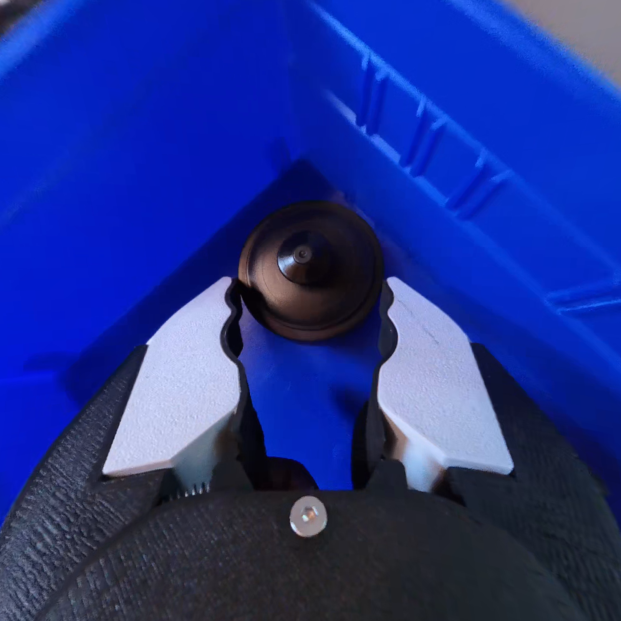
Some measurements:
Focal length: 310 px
Q: Please give distance of point x=134, y=9 from point x=88, y=117. I need it in inches.
A: ~1.2 inches
Q: How much distance lies between point x=322, y=433 and point x=385, y=356, point to point (inches)?
A: Estimated: 2.6 inches.
Q: how far is point x=88, y=502 from point x=246, y=257 in real life
I need it in inches.
A: Roughly 3.8 inches in a straight line.
Q: What depth would a depth sensor at the camera report for point x=88, y=117 (inches)?
A: 3.5 inches.
